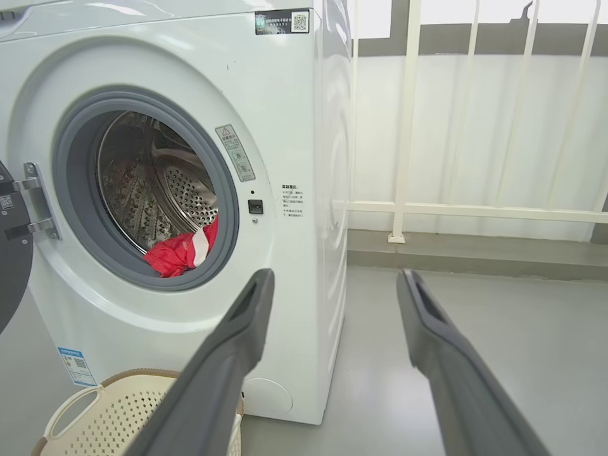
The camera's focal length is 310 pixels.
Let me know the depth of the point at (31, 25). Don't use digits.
forty-eight centimetres
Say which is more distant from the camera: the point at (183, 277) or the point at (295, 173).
the point at (183, 277)
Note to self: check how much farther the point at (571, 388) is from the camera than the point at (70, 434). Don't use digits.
sixteen centimetres
